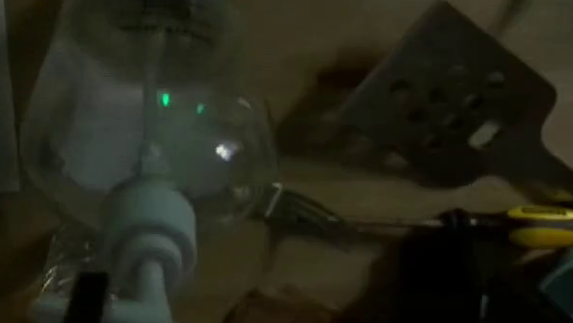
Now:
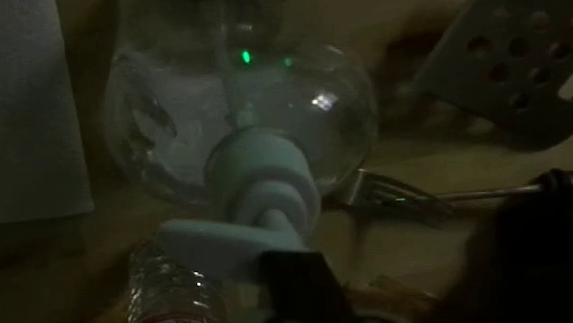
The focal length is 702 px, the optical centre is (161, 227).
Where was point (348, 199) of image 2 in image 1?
[266, 212]
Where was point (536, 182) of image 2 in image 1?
[439, 218]
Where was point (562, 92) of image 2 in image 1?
[473, 140]
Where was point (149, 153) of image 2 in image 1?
[63, 169]
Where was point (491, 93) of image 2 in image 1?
[407, 133]
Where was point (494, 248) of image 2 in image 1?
[394, 273]
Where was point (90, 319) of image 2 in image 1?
[6, 293]
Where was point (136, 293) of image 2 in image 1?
[51, 276]
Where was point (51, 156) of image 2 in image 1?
out of view
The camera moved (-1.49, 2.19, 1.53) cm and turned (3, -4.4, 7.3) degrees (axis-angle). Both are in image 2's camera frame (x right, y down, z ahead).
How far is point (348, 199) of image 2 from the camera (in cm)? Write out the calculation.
In image 1: (266, 212)
Lens distortion: small
With the camera's turn undone = (266, 212) rotated by (-3, 4.4, -7.3) degrees = (321, 232)
Shift in y = 232 - 199 = 33 px
Pixels from centre = 232 - 227 = 5 px
Depth = (focal length * move down - pixels from centre * move ahead) / shift = (702 * 2.19 - 5 * 1.53) / 33 = (1537.38 - 7.65) / 33 = 1529.73 / 33 = 46.4 cm
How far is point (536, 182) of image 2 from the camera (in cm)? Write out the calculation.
In image 1: (439, 218)
Lens distortion: small
With the camera's turn undone = (439, 218) rotated by (-3, 4.4, -7.3) degrees = (502, 215)
Shift in x = 502 - 536 = -34 px
Pixels from centre = 502 - 161 = 341 px
Depth = (focal length * move right - pixels from centre * move ahead) / shift = (702 * (-1.49) - 341 * 1.53) / (-34) = (-1045.98 - 521.73) / (-34) = -1567.71 / (-34) = 46.1 cm
